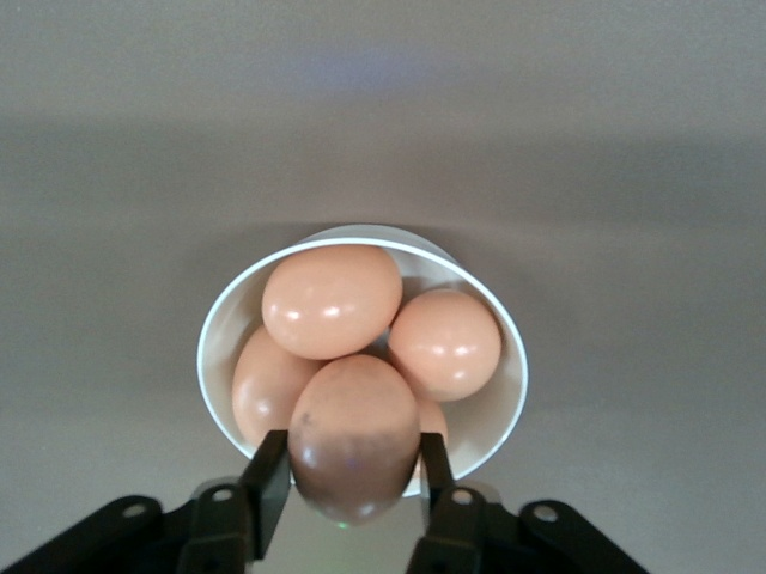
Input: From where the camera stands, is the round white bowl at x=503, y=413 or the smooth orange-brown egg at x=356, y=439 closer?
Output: It looks like the smooth orange-brown egg is nearer.
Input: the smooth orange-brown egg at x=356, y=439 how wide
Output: Around 39 millimetres across.
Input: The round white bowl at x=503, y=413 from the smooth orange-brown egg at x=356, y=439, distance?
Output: Looks like 69 millimetres.
